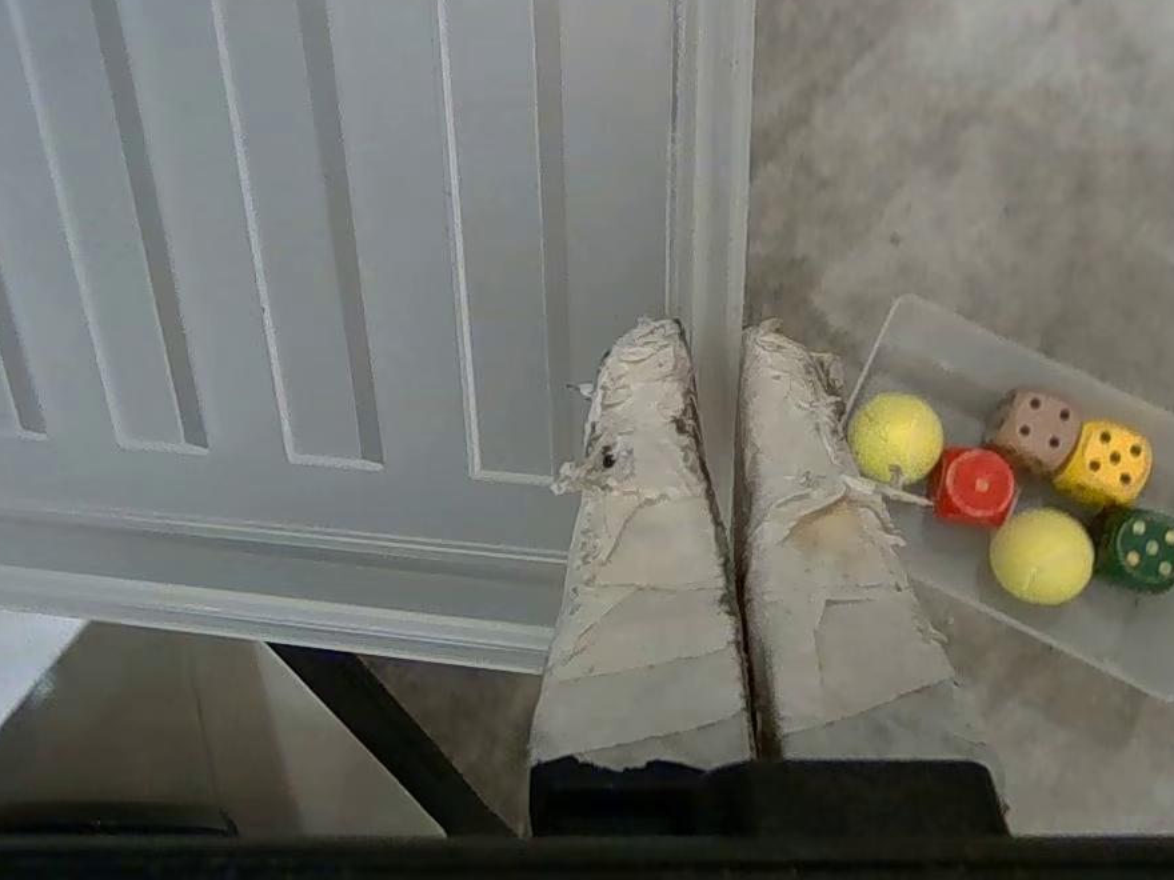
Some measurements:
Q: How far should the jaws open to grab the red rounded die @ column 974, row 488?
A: Approximately 5.8 cm
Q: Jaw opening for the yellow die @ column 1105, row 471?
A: Approximately 5.2 cm
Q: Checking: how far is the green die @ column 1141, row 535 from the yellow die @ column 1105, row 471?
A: Approximately 4.8 cm
